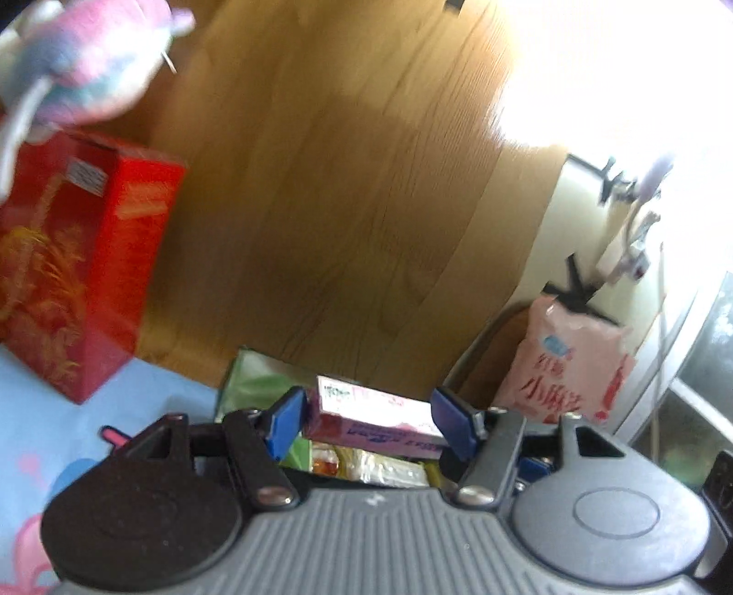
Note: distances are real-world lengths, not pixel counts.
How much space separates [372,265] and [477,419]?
234 mm

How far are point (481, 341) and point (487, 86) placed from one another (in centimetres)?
28.8

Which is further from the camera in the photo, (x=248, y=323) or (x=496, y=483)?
(x=248, y=323)

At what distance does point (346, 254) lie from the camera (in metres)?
0.31

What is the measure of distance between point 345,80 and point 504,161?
171mm

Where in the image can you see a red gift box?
[78, 270]

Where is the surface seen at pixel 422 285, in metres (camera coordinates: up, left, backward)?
(0.031, -0.046, -0.335)

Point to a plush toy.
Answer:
[87,60]

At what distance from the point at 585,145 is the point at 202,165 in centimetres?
42.3

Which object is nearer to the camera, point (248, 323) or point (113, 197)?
point (113, 197)

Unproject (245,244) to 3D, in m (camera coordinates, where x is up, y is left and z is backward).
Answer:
(0.065, 0.118, -0.290)

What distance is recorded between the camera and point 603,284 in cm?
39.7

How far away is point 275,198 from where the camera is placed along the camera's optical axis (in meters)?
0.28

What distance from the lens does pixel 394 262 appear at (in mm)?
319

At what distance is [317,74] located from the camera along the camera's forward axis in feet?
0.79

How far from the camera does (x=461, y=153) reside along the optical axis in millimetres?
289

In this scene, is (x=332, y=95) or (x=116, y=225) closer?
(x=116, y=225)

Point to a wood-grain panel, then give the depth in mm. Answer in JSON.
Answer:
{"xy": [330, 192], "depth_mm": 283}

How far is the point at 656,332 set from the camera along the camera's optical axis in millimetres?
486

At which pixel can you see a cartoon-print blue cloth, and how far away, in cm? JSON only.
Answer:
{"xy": [151, 403], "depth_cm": 23.8}

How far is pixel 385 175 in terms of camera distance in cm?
28.4
